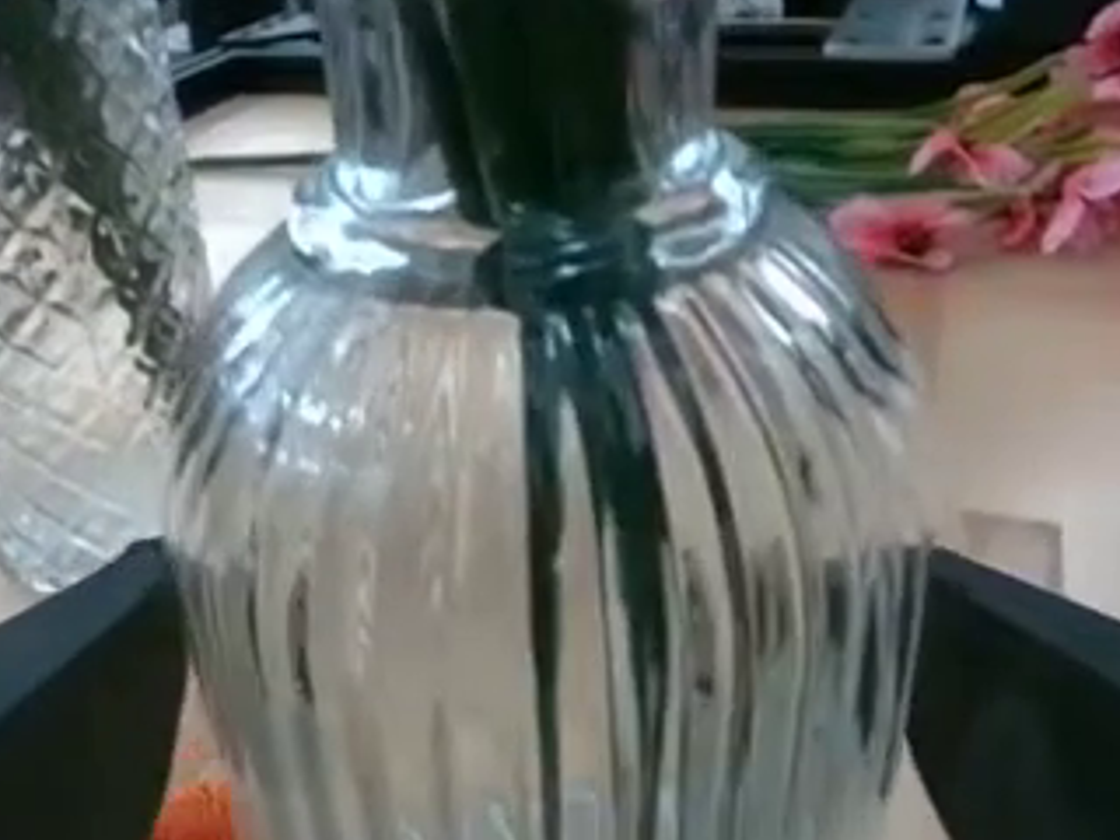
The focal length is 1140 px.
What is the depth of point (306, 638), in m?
0.080
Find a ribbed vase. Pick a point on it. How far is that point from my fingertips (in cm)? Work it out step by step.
Where the fingertips would meet: pixel (542, 589), depth ≈ 11.0 cm
Ribbed vase: pixel (530, 453), depth ≈ 7.3 cm
Forward = object depth - fingertip depth = 7.3 - 11.0 = -3.7 cm
Right of the fingertips ≈ -0.4 cm
Down from the fingertips ≈ -1.5 cm
Distance = √(forward² + right² + down²) = √((-3.7)² + (-0.4)² + (-1.5)²) = 4.0 cm
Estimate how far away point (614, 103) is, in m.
0.073
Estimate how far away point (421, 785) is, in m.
0.083
